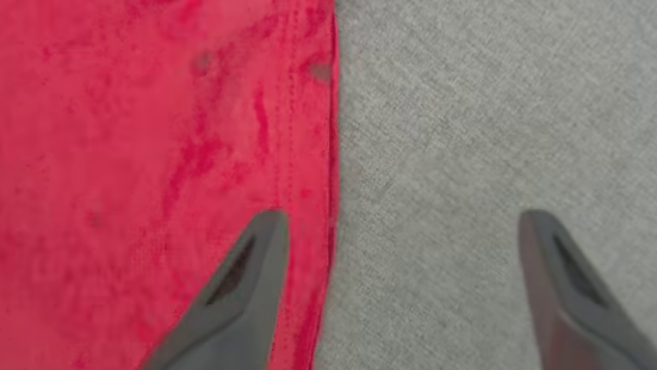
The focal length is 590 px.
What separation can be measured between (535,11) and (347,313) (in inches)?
5.09

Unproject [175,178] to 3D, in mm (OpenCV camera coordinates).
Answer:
(-51, -2, 202)

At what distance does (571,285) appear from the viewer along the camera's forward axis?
85 millimetres

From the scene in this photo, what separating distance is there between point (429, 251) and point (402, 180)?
0.027 metres

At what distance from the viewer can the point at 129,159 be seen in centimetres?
20.2

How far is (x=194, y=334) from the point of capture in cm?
8.0

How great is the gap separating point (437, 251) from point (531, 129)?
0.056 metres

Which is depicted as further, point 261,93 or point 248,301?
point 261,93

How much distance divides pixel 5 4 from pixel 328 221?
127 mm

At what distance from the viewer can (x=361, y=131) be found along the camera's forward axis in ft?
0.671

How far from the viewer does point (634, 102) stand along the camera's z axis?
0.209 m

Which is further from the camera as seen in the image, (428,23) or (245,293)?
(428,23)

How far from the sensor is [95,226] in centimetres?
20.1

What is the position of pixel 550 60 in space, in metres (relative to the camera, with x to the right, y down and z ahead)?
(0.082, -0.046, 0.208)

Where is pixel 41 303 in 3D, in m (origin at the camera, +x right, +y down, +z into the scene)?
(-0.094, 0.039, 0.201)

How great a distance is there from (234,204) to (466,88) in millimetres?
91

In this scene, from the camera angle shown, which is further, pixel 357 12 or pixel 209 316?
pixel 357 12

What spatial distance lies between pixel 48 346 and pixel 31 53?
3.80 inches

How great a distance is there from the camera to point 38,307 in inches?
7.90

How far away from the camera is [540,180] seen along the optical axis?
8.14 inches

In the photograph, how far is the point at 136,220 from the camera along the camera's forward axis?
201mm
